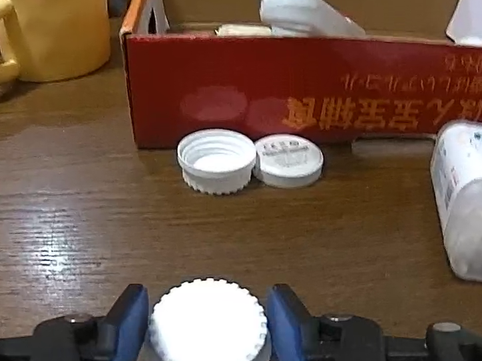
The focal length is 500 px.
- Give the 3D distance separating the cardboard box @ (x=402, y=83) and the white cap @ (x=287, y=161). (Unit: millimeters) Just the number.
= 83
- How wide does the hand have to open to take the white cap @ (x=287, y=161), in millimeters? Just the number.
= 36
